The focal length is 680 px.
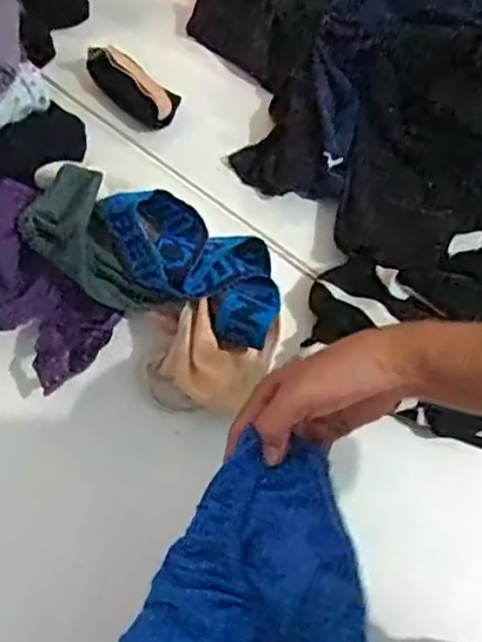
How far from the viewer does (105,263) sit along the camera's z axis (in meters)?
0.551

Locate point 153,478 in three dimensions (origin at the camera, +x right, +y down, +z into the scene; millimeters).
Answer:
(-70, 127, 537)

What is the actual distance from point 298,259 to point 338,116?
0.157 m

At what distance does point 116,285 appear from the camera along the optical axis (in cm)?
55.7

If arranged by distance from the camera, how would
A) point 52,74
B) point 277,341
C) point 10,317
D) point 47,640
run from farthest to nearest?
point 52,74 → point 277,341 → point 10,317 → point 47,640

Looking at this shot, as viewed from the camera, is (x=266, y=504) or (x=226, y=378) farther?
(x=226, y=378)

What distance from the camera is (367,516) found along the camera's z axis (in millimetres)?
631

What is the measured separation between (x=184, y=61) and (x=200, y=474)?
45.5cm

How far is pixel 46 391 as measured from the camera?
537mm

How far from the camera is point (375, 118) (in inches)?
28.39

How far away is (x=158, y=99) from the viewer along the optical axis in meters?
0.703

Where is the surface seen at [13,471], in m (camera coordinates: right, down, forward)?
(-0.181, 0.120, 0.523)

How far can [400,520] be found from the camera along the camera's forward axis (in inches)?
24.68

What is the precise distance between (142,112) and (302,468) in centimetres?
43.6

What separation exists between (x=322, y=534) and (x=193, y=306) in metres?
0.220

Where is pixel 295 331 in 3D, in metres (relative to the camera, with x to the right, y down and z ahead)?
(0.047, 0.011, 0.612)

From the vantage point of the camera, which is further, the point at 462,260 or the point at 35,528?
the point at 462,260

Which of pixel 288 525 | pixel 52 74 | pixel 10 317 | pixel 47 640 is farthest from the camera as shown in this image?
pixel 52 74

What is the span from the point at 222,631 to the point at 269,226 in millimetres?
394

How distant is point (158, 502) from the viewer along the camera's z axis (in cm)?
53.3

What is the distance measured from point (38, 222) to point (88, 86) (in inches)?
9.45

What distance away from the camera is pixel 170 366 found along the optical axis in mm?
556

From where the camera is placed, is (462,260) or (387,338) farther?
(462,260)
